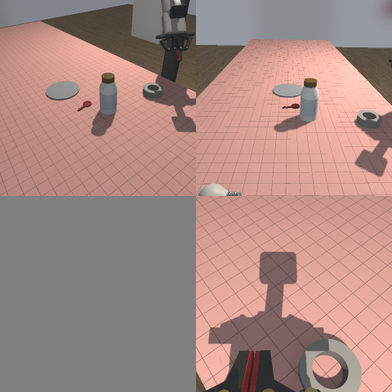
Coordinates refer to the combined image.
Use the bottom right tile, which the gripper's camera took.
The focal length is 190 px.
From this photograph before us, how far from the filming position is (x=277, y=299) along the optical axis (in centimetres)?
22.3

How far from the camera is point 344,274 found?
24.5 cm

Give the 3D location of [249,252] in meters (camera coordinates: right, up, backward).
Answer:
(-0.062, 0.058, -0.257)

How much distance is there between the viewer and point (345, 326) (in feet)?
0.691

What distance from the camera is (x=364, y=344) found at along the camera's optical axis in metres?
0.202

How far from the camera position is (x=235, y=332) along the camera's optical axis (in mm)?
201

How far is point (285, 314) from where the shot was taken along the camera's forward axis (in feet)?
0.703

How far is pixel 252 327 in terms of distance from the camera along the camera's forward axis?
20.5cm

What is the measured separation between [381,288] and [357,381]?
0.120 metres

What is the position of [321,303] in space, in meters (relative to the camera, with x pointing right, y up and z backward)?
(0.032, -0.011, -0.223)

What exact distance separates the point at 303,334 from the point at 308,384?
54 millimetres

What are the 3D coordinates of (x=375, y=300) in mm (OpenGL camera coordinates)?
(95, -8, -228)

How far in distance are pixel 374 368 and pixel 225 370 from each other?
0.147 m

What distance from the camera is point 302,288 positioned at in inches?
9.14

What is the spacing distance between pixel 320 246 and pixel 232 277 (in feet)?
0.419

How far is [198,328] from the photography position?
0.201m

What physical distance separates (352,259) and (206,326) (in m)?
0.201

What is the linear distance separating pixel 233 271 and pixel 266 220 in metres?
0.104
